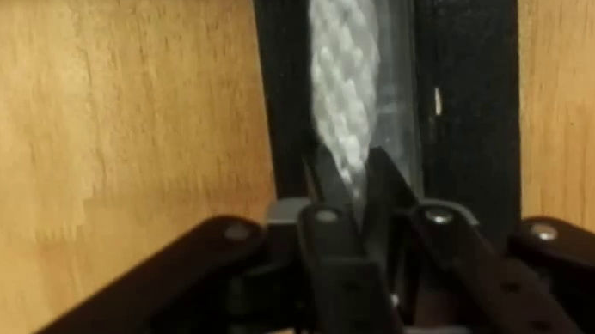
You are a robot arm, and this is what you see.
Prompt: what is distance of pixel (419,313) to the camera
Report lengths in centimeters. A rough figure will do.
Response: That's 13 centimeters.

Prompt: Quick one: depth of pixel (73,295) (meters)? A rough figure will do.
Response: Around 0.25 meters.

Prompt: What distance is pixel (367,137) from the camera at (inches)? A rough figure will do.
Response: Approximately 6 inches.

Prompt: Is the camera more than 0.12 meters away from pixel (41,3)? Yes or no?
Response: Yes

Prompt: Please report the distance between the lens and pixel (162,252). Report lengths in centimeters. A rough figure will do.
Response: Depth: 11 centimeters.

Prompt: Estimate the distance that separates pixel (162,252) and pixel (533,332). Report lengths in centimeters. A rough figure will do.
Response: I get 6 centimeters.

